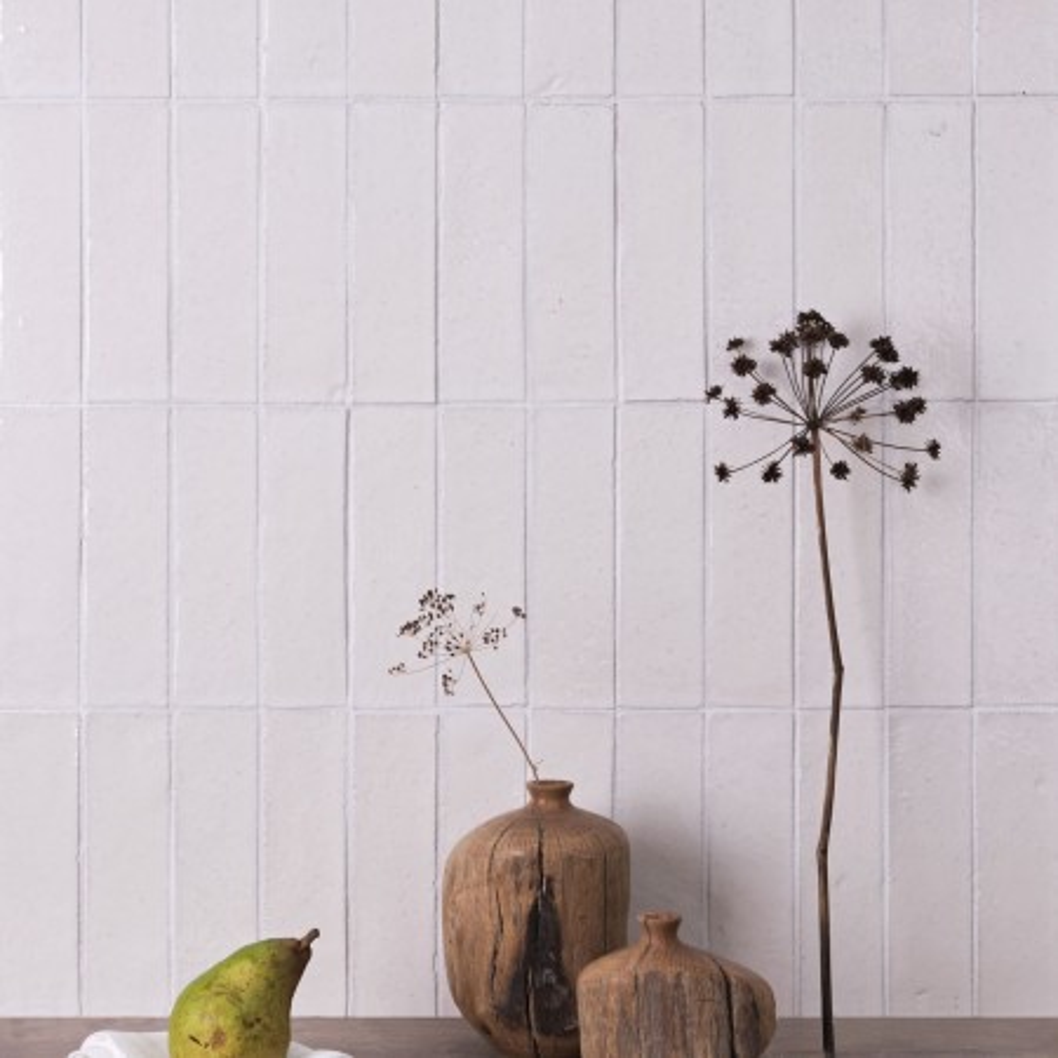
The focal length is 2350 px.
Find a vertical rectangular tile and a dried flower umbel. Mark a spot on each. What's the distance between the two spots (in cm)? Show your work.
Vertical rectangular tile: at (659, 556), depth ≈ 150.5 cm
Dried flower umbel: at (459, 647), depth ≈ 149.0 cm
Offset across the image ≈ 14.0 cm
Depth offset = 150.5 - 149.0 = 1.5 cm
Distance = √(offset across the image² + depth offset²) = √(14.0² + 1.5²) = 14.1 cm
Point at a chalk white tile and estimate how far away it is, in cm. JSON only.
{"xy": [929, 864], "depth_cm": 150.3}
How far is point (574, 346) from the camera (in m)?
1.507
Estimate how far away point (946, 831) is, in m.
1.503
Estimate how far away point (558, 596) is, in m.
1.507
